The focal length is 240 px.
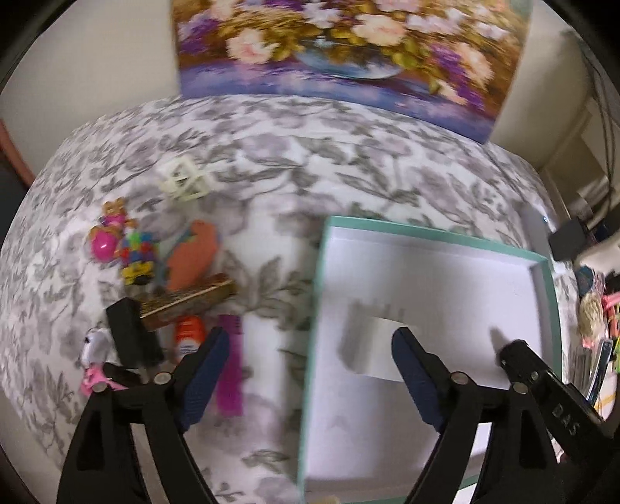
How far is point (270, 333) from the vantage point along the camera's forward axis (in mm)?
180

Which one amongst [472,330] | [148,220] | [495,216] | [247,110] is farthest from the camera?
[247,110]

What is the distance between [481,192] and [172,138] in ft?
1.50

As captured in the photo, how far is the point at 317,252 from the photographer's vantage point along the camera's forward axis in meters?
0.21

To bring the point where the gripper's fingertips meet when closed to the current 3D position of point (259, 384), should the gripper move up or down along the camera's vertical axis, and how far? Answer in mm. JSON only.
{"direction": "down", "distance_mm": 56}

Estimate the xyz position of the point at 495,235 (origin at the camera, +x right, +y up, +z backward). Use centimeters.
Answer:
(23.6, 3.9, -23.1)

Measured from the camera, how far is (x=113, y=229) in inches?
7.36

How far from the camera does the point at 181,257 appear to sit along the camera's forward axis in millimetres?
182

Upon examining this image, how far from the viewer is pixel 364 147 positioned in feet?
0.86

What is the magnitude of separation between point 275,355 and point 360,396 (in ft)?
0.24

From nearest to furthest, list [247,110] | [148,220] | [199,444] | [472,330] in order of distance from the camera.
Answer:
[199,444] < [472,330] < [148,220] < [247,110]

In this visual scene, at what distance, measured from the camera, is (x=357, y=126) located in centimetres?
29.0

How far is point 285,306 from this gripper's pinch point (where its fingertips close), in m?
0.06

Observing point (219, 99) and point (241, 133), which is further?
point (219, 99)

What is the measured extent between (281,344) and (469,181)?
1.025 ft

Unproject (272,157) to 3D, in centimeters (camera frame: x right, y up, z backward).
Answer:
(-4.2, 12.7, -25.4)

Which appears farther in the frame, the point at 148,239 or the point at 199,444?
the point at 148,239

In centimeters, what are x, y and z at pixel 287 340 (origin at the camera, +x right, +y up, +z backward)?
(-1.7, -5.8, -17.8)

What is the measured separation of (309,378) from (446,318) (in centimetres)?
13.4

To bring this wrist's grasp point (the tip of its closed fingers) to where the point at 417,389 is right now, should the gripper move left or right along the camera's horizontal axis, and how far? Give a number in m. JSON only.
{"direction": "right", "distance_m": 0.044}

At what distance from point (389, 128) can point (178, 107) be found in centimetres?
37.8

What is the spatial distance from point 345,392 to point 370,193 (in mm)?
191

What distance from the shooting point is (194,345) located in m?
0.16

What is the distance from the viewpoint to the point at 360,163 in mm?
258

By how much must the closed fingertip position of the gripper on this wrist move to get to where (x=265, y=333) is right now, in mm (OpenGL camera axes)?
(-34, -18, -49)

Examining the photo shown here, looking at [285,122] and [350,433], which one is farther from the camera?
[285,122]

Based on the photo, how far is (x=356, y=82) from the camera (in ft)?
0.96
